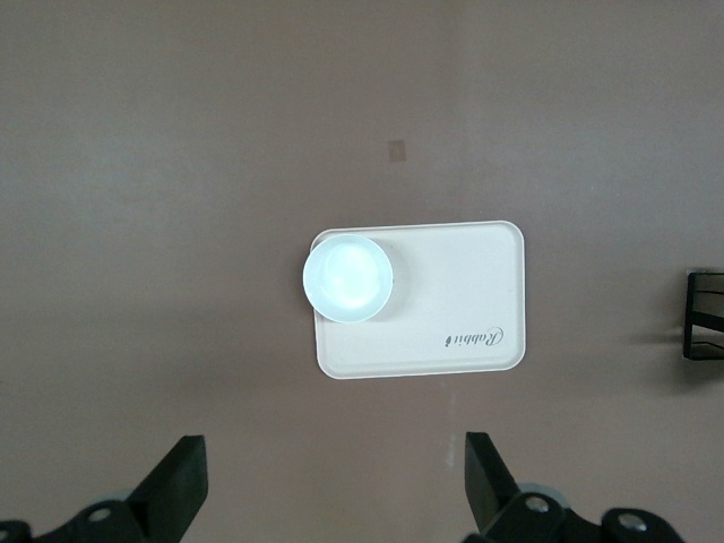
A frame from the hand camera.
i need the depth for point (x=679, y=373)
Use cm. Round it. 66cm
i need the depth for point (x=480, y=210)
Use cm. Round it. 63cm
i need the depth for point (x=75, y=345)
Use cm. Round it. 64cm
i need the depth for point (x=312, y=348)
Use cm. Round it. 65cm
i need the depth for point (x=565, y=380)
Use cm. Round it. 65cm
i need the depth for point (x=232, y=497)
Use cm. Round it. 67cm
